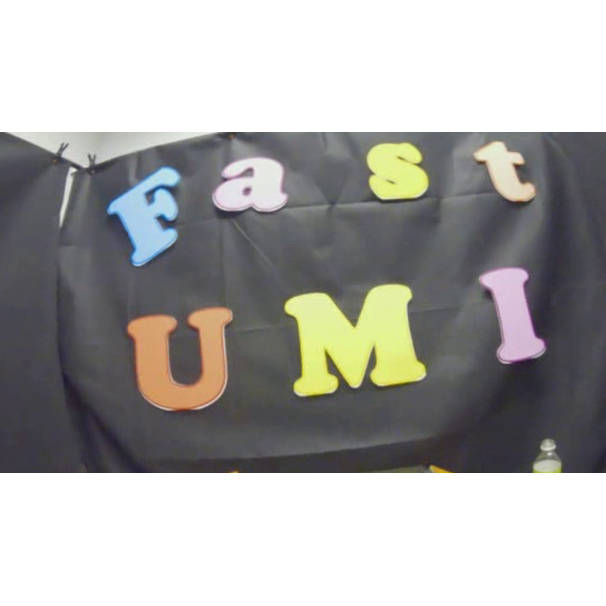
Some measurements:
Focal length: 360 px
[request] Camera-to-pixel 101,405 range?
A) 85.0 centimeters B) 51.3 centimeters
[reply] A
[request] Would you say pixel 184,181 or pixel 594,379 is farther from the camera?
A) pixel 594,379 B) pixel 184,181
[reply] B
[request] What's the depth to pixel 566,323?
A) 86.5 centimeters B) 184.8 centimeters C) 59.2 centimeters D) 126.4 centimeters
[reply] A
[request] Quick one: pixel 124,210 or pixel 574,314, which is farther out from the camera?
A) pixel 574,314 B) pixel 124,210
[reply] B
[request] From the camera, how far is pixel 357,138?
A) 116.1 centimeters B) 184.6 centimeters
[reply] A
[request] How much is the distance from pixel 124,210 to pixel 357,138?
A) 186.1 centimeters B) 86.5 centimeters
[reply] B
